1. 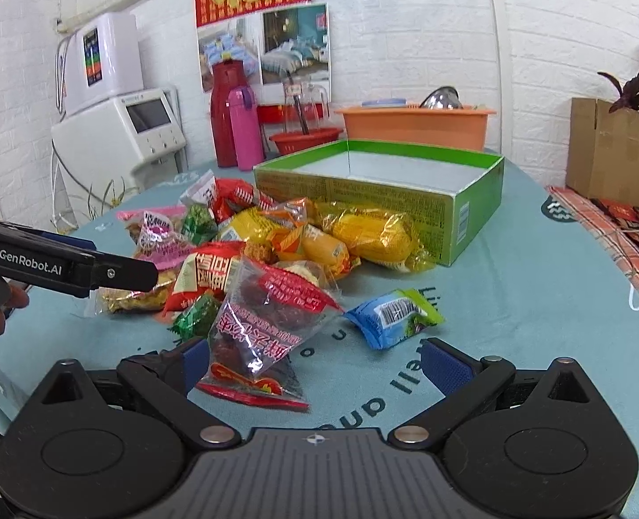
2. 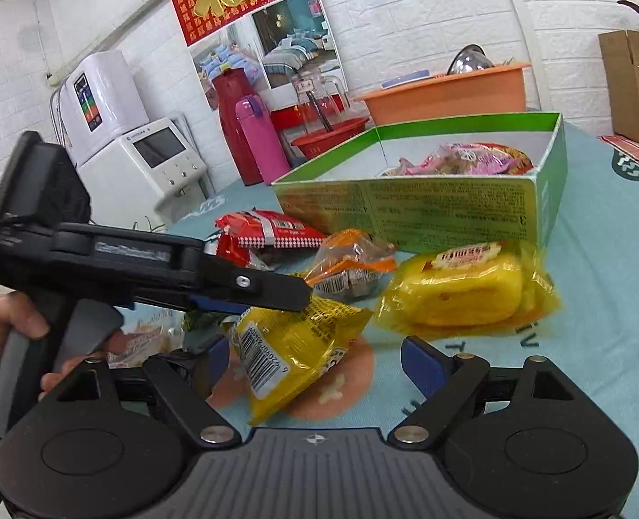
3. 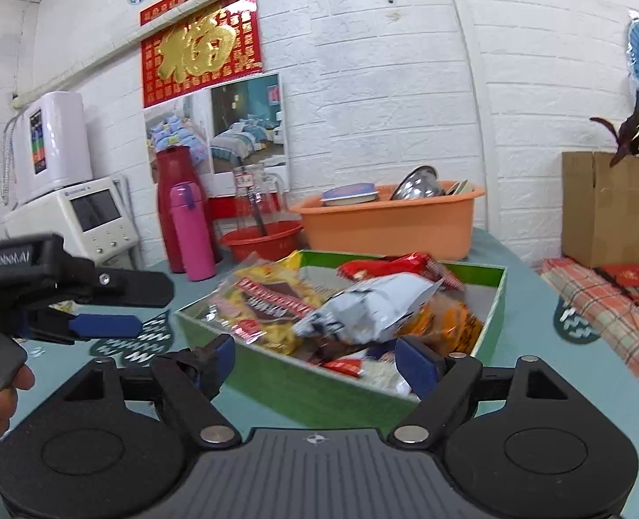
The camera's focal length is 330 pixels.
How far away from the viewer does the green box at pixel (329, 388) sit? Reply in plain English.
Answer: 19.1 cm.
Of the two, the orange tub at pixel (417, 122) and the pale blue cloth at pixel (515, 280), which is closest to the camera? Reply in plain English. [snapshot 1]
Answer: Should be the pale blue cloth.
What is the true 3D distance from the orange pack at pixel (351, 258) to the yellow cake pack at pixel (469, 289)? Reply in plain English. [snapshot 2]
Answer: The distance is about 8.5 cm.
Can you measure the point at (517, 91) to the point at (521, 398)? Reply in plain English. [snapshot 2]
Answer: Just about 53.2 cm.
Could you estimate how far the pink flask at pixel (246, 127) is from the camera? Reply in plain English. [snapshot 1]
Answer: I'd estimate 68.3 cm.
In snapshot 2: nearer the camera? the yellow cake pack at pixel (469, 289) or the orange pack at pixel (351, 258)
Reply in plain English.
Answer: The yellow cake pack, by the look of it.
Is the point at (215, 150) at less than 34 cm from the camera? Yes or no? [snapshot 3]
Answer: no
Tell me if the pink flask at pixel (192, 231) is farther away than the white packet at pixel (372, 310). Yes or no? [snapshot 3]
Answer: yes
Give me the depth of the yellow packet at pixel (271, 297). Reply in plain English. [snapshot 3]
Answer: The camera is 28.1 cm from the yellow packet at pixel (271, 297).
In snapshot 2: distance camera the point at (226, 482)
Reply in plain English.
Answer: Close to 4.3 cm.
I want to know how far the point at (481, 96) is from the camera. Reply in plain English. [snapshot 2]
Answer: Roughly 42.4 cm.
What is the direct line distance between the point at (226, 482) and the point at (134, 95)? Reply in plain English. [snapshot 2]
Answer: That's roughly 104.1 cm.
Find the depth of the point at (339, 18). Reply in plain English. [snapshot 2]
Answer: It's about 61.9 cm away.
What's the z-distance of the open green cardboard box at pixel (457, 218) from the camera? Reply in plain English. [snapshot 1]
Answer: The depth is 26.3 cm.
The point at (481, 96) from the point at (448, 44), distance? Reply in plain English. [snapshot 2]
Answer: approx 28.1 cm
